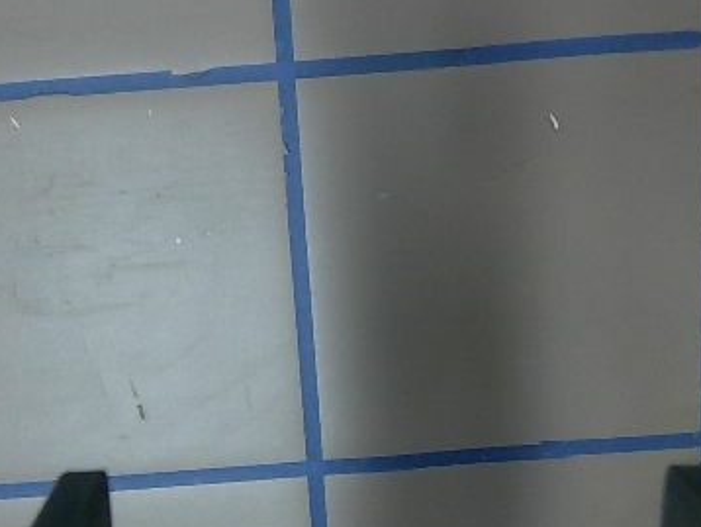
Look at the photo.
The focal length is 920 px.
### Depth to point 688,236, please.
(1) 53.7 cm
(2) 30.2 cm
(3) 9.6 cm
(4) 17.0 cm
1

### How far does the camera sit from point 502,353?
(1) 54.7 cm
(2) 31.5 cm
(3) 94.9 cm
1

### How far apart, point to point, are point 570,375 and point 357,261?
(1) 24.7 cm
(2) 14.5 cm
2

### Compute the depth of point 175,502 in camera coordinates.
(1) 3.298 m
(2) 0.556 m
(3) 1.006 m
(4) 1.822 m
2

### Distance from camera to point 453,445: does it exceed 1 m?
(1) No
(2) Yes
1

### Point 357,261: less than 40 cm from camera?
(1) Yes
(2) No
2

